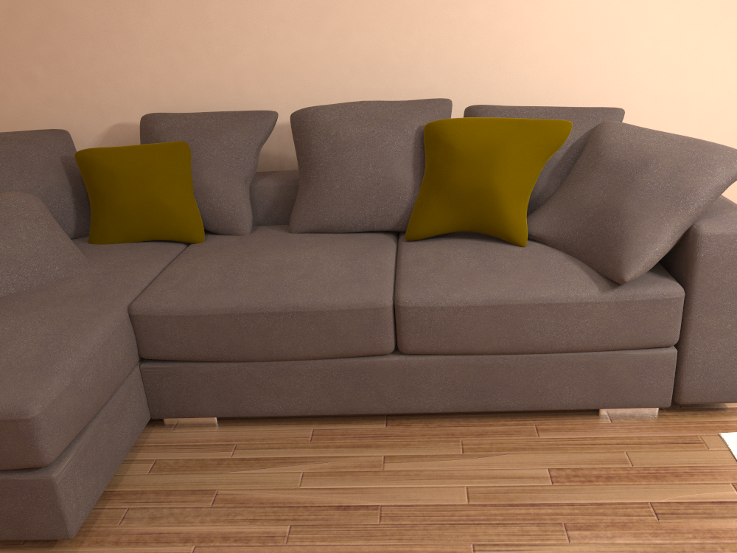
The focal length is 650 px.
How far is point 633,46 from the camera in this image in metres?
3.32

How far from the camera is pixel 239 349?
8.06 ft

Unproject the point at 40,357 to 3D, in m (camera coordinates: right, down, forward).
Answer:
(-1.05, 0.26, 2.08)

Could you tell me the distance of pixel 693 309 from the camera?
7.53 feet

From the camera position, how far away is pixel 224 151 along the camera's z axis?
3.15m

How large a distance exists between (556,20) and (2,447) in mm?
3033

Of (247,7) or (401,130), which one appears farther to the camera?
(247,7)

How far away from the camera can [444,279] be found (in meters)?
2.45

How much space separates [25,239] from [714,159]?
2602 mm

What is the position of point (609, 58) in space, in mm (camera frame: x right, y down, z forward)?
(1234, -1117, 3349)

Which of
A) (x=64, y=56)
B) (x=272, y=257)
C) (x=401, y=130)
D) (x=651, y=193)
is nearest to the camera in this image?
(x=651, y=193)

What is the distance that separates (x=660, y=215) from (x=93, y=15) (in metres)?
2.95

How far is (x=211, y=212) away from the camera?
3133 mm

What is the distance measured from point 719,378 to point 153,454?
2.13 m

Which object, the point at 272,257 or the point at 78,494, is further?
the point at 272,257

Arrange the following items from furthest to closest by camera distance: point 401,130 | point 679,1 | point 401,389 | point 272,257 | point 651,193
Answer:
point 679,1
point 401,130
point 272,257
point 401,389
point 651,193

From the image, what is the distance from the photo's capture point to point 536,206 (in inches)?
111

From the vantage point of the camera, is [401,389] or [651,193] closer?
[651,193]

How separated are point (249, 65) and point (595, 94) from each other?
6.00ft

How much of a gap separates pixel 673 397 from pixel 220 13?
2.80 metres

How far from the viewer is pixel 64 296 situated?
2.49m

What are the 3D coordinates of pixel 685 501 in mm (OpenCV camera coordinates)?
(1007, 712, 2070)

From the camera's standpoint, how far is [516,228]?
2632mm
